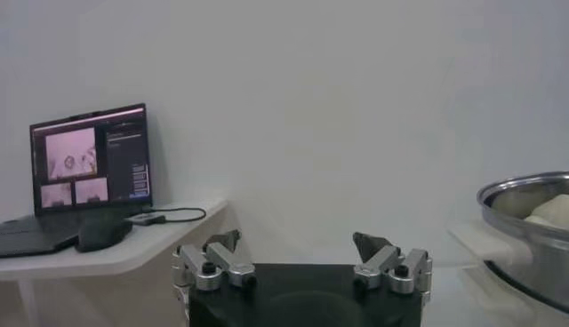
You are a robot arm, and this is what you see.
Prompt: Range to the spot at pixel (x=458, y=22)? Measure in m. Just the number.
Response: 0.583

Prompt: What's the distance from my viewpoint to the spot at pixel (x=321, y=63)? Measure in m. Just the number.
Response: 0.650

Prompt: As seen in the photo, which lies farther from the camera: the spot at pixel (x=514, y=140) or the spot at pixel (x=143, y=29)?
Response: spot at pixel (x=143, y=29)

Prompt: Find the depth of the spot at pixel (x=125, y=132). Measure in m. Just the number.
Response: 0.731

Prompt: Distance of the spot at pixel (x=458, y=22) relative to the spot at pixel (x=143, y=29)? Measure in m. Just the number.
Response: 0.735

